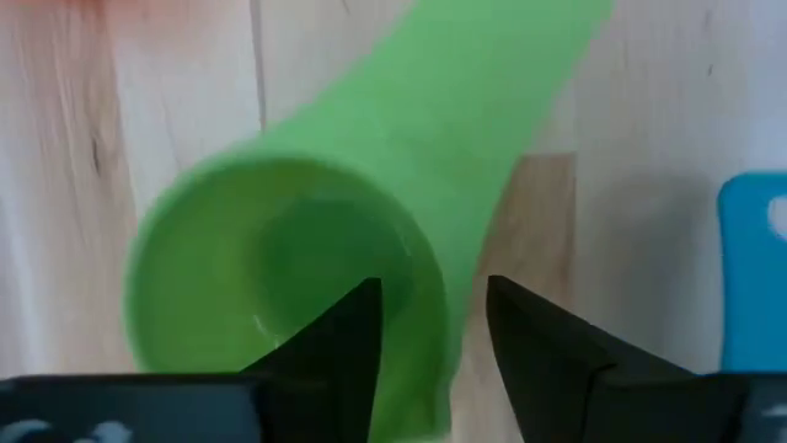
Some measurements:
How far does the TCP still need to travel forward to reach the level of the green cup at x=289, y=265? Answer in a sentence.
Along the tool axis, the green cup at x=289, y=265 sits beyond the tool tip by 9 mm.
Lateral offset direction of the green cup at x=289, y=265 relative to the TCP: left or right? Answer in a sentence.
To grasp the green cup at x=289, y=265, the jaws have to slide left.
